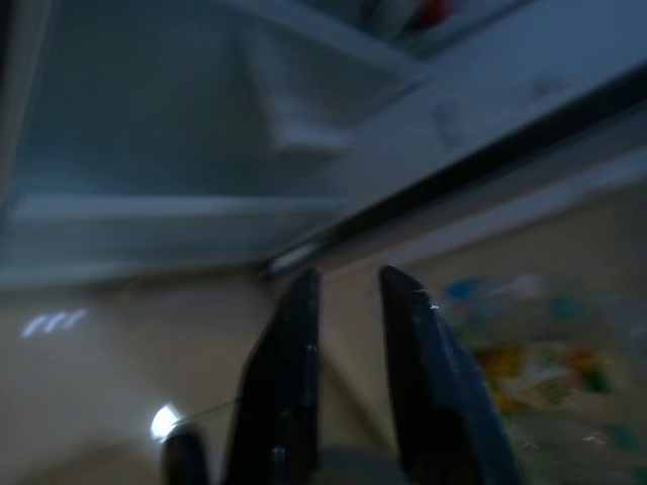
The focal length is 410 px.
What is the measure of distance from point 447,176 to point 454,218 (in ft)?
0.193

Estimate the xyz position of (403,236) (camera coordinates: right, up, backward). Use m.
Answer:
(0.117, 0.007, -0.592)

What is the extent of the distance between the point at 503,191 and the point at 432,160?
106 millimetres

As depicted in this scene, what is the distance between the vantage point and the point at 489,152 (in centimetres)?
51.0

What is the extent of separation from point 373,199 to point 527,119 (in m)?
0.235

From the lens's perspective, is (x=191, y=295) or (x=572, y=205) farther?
(x=191, y=295)

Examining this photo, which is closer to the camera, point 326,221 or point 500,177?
point 500,177

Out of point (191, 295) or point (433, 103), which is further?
point (191, 295)

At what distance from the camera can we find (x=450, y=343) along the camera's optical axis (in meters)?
0.073

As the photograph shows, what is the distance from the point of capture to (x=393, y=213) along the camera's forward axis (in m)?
0.604

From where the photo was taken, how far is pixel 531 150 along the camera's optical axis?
48.0 centimetres

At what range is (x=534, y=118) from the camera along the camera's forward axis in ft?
1.561

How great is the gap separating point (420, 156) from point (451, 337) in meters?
0.522

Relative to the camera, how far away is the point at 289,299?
0.085 meters

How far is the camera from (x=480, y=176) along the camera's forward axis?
51.9 cm

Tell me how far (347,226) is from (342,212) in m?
0.025

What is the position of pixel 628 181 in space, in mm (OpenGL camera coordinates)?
(320, 64, -419)

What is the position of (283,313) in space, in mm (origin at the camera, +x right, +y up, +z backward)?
(-8, -14, -81)

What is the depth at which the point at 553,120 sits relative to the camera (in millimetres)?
464

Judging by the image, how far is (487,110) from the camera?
0.506 metres

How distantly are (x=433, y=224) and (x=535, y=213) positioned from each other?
133 mm
